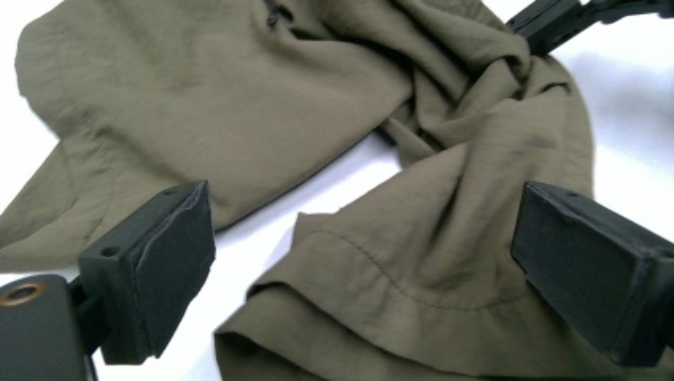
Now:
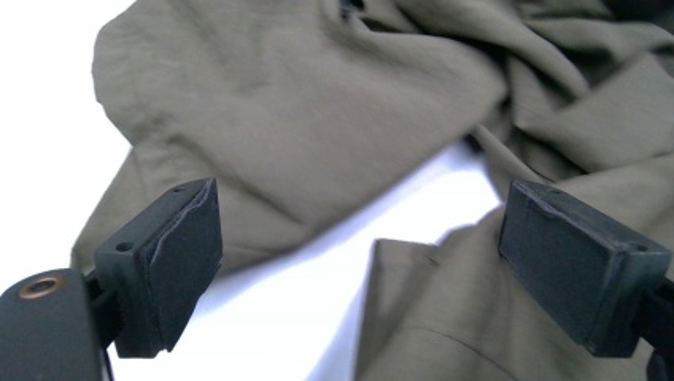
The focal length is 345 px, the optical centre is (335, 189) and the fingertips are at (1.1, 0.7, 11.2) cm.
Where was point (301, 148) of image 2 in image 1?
[228, 140]
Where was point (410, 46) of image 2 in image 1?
[330, 53]
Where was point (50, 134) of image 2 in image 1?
out of view
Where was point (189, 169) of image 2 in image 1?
[119, 160]
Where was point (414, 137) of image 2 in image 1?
[330, 129]
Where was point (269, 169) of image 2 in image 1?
[196, 158]
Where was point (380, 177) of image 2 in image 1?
[300, 164]
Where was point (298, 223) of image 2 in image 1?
[223, 205]
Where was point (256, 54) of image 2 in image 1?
[188, 56]
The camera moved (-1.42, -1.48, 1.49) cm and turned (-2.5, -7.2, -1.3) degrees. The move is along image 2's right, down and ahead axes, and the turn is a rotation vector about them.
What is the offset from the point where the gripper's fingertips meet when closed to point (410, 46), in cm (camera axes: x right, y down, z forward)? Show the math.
In image 1: (330, 53)
Lens distortion: small
Corrected for the turn = (330, 53) rotated by (2.5, 7.2, 1.3) degrees = (377, 35)
Parallax in x = 377 - 410 = -33 px
Pixels from centre = 377 - 335 = 42 px
Depth = (focal length * move right - pixels from centre * move ahead) / parallax = (345 * (-1.42) - 42 * 1.49) / (-33) = (-489.9 - 62.58) / (-33) = -552.48 / (-33) = 16.7 cm
Right of the camera = (x - centre x) * depth / focal length = (410 - 335) * 16.7 / 345 = 3.6 cm
Down from the camera = (y - centre y) * depth / focal length = (46 - 189) * 16.7 / 345 = -6.9 cm
From the fingertips = (right, down, depth) - fingertips = (3.6, -6.9, 16.7) - (1.1, 0.7, 11.2) = (2.5, -7.6, 5.5) cm
Between the fingers? no
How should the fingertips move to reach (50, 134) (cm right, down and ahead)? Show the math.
In image 1: out of view, so can't triangulate
Depth ~ 17.6 cm
Right of the camera ~ -14.7 cm
Down from the camera ~ -2.9 cm
From the fingertips = (right, down, depth) - fingertips = (-14.7, -2.9, 17.6) - (1.1, 0.7, 11.2) = (-15.8, -3.6, 6.4) cm
Between the fingers? no
